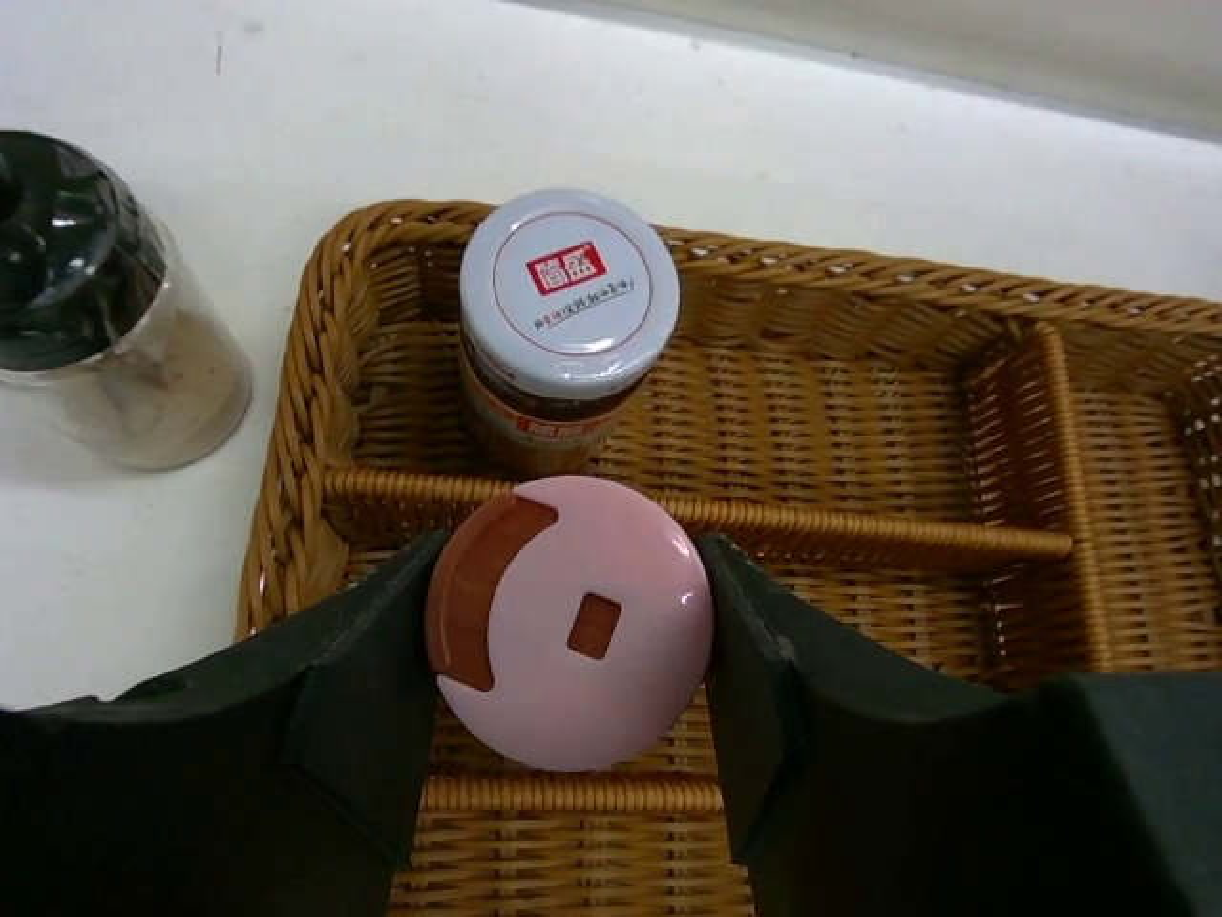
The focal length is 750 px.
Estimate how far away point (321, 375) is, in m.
0.231
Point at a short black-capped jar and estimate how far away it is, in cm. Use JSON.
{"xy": [77, 247], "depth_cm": 17.9}
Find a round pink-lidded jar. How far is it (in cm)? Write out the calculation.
Pixel: (573, 629)
Edge pixels: (569, 476), (569, 770)
Apparent size = 770 - 476 = 294 px
True size ≈ 4.7 cm
Distance from the camera = focal length × true size / apparent size = 750 × 4.7 / 294 = 12.0 cm
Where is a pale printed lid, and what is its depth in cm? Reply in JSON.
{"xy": [568, 291], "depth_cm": 20.4}
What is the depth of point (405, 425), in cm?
28.3
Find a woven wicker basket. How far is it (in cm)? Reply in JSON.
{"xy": [316, 384], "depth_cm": 22.8}
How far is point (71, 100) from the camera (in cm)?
31.2
